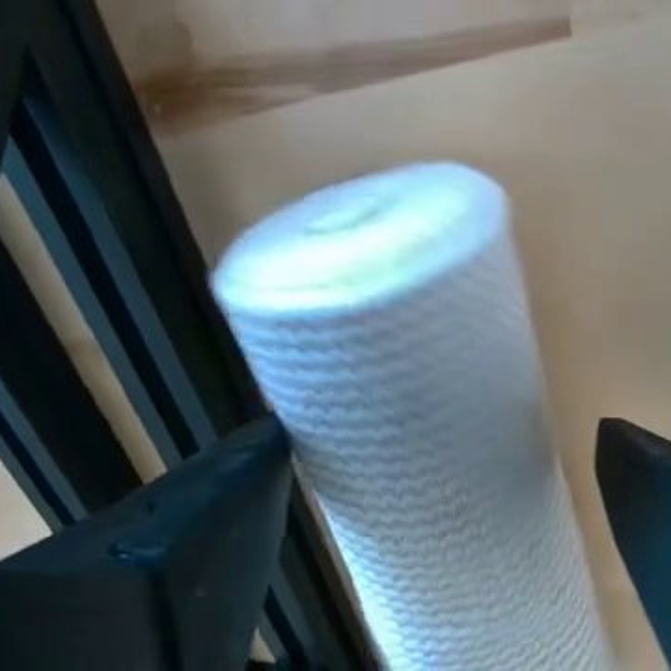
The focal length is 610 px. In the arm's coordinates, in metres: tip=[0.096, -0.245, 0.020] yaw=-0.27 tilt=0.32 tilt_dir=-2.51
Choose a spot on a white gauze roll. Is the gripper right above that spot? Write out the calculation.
White gauze roll: at (403, 399)
Where the gripper would land: (453, 446)
Gap right in the picture ≈ -0.006 m
Gap up in the picture ≈ 0.022 m
Picture right, in the arm's axes = (cos(yaw), sin(yaw)) = (cos(-0.27), sin(-0.27)) = (0.964, -0.267)
Picture up, in the arm's axes = (-sin(yaw), cos(yaw)) = (0.267, 0.964)
Move = gap right · picture right + gap up · picture up = -0.006 · (0.964, -0.267) + 0.022 · (0.267, 0.964) = (0.000, 0.023) m
Target = tip + move = (0.096, -0.245) + (0.000, 0.023) = (0.096, -0.222) m
Distance to move = √(0.000² + 0.023²) = 0.023 m
Lined up (within 0.02 m)? 0.023 ≥ 0.02, so no
